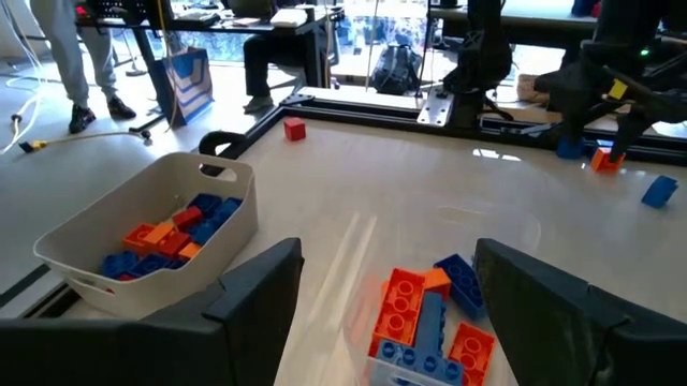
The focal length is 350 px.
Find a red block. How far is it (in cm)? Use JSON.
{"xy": [189, 218], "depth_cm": 41.5}
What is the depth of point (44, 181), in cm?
211.8
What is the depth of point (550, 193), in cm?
49.7
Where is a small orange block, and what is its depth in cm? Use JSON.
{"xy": [156, 236], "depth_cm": 39.4}
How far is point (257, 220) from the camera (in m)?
0.445
